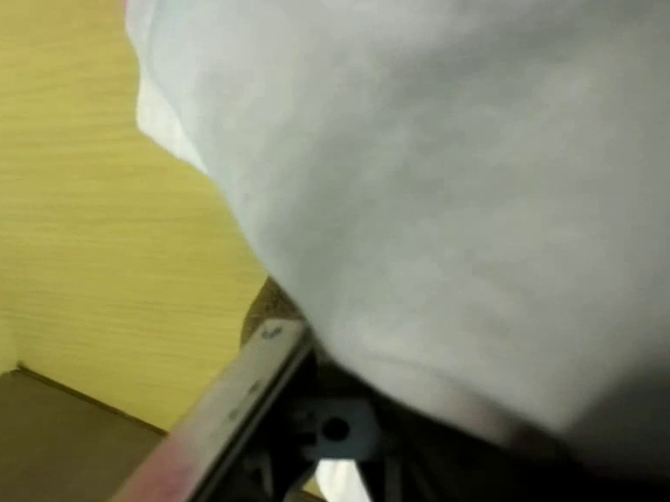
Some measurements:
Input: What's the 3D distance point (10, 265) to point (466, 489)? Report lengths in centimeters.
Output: approx. 33.8cm
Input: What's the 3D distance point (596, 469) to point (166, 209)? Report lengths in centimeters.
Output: approx. 22.4cm
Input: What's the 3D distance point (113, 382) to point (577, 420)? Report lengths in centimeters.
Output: approx. 34.0cm
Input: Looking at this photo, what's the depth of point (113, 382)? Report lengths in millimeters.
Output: approx. 384mm
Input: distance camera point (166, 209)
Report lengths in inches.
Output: approx. 11.1in
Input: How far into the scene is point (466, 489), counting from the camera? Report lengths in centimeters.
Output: approx. 8.1cm
